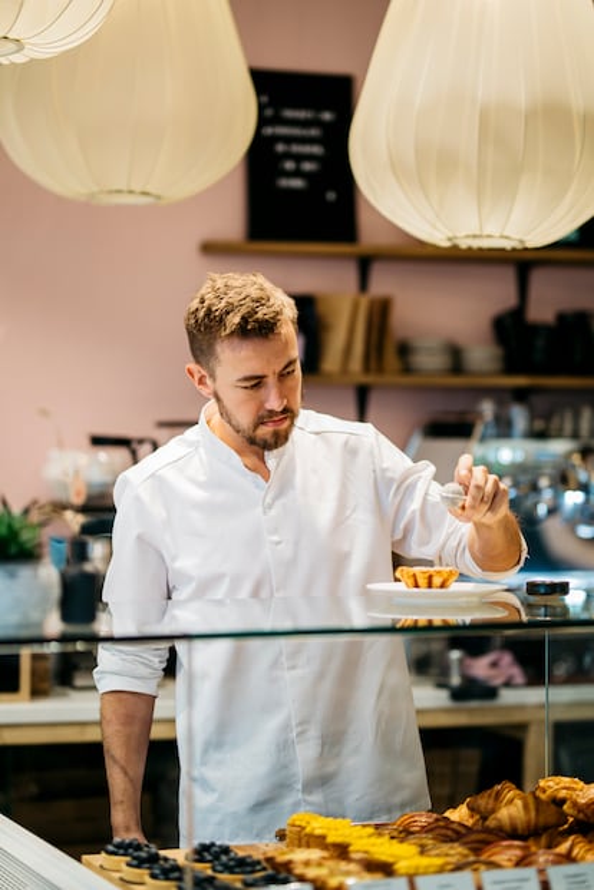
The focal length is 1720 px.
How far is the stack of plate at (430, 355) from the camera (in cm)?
513.3
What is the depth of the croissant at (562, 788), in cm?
196.8
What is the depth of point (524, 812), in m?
1.895
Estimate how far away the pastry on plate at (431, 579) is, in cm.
200.6
